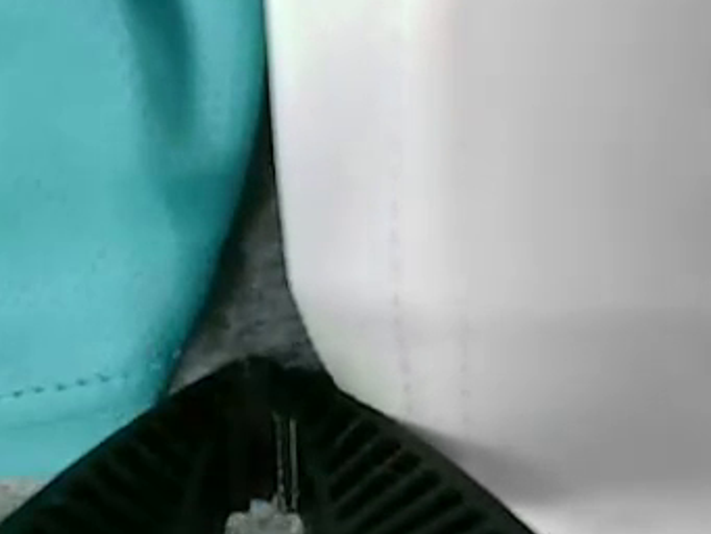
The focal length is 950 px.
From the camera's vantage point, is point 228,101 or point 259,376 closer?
point 228,101

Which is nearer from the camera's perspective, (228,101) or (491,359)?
(228,101)

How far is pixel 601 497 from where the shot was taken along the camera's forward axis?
0.13 m

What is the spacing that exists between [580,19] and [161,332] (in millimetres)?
58

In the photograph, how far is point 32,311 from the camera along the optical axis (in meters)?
0.11

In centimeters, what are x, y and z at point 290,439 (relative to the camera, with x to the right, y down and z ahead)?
(-0.8, 2.1, 11.6)

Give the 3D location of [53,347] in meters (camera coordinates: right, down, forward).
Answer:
(-0.035, 0.009, 0.108)

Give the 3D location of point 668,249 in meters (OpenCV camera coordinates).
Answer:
(0.037, -0.002, 0.116)

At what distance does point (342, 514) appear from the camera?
0.10 metres

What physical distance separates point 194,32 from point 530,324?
0.05 m

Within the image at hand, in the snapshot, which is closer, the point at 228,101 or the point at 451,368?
the point at 228,101

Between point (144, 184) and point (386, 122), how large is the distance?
0.03 metres

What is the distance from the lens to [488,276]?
114mm

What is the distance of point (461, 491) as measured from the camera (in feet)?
0.33

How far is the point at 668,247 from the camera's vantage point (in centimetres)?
11.6

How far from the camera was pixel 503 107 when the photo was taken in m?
0.10

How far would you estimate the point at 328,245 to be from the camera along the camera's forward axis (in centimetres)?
11.1

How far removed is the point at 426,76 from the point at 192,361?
1.96 inches

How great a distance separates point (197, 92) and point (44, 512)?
4.5 centimetres

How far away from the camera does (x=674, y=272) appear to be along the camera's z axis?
118mm
